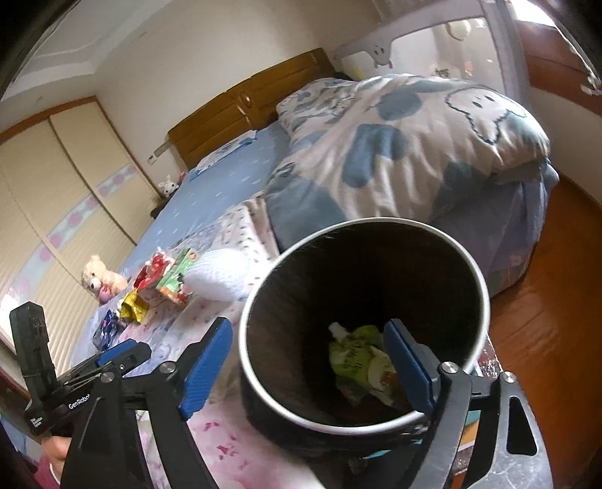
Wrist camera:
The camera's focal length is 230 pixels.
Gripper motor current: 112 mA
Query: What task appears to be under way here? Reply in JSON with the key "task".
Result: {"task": "putting items into a bin or taking them out of it"}
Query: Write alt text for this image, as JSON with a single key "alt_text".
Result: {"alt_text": "Wrist-camera view of a black gripper with blue pads by a dark round bin with a green packet inside, in a bedroom with a bed behind it."}
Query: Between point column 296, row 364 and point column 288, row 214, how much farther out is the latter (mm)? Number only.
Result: 135
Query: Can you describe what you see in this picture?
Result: A gripper with blue pads is at a dark, white-rimmed bin holding a green packet, in a bedroom with a bed, a patterned comforter, and a row of small items and a plush toy on a patterned cloth.
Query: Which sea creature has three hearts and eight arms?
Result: An octopus
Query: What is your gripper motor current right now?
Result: My gripper motor current is 112 mA.
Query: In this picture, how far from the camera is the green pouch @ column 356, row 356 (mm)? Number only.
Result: 255
